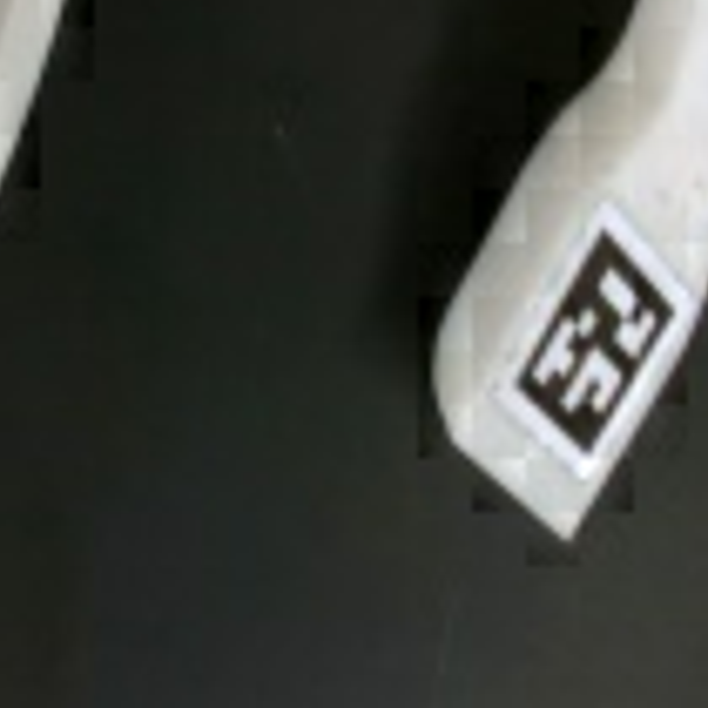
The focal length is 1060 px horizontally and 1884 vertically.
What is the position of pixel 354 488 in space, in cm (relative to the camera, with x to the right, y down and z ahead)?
(0.0, 1.4, 19.5)

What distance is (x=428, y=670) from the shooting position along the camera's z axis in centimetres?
20.0

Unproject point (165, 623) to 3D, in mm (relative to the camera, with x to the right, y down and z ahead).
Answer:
(-33, 27, 188)

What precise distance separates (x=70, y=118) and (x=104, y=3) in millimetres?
13

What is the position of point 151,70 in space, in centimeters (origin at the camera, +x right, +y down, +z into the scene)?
(-3.5, -2.8, 18.1)

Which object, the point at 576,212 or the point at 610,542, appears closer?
the point at 576,212

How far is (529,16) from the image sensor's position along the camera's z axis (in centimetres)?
19.7

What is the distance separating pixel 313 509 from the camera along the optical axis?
0.193 m

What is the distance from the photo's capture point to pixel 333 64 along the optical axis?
0.189 m

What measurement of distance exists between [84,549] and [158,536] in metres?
0.013

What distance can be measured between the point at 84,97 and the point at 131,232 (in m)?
0.015

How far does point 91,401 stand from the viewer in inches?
7.17

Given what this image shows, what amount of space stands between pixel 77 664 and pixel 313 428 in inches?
1.89

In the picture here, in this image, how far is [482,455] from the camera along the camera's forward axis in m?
0.187

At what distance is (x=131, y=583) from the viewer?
0.186m

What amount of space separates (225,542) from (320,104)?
47 millimetres

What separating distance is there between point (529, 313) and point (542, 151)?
0.60 inches

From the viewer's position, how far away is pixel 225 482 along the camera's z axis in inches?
7.44

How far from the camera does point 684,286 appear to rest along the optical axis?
0.181 meters

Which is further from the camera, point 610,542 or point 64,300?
point 610,542
